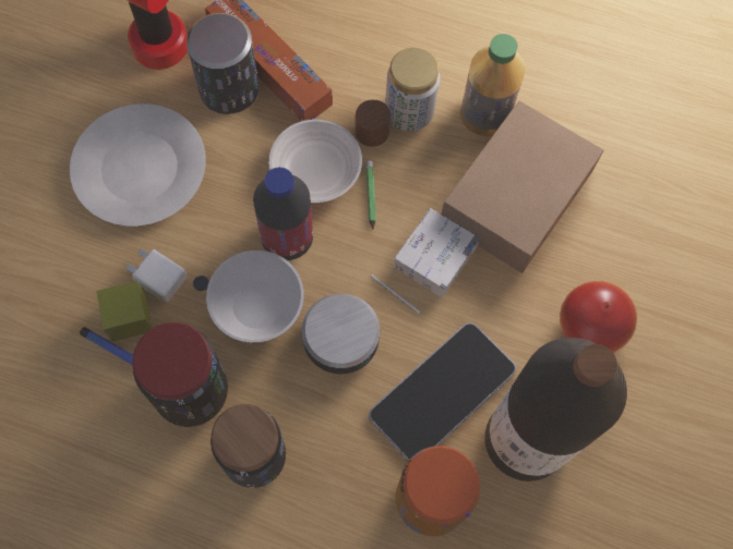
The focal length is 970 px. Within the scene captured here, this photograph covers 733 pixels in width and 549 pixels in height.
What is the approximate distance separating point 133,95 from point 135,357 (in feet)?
1.305

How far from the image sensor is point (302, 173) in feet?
3.751

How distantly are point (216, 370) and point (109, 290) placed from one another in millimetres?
176

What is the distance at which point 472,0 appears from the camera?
1239mm

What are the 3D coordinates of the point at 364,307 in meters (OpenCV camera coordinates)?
(-0.002, 0.036, 1.053)

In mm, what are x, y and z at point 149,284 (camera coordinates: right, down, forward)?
(-242, 12, 1067)

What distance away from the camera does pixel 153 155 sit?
45.20 inches

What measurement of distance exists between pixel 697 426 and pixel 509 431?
26.3 centimetres

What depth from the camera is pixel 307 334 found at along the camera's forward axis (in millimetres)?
1041

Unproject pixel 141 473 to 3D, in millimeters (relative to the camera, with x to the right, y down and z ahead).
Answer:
(-240, 212, 1019)

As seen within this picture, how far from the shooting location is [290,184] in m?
0.979

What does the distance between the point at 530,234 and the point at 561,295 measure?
0.281 feet

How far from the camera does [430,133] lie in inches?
46.08

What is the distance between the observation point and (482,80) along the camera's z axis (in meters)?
1.074

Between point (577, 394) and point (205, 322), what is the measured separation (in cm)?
46.4

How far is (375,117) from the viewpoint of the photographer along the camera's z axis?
1.131m

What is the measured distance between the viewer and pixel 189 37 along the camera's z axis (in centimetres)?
108.4

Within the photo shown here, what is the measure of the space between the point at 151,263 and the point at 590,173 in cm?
51.9
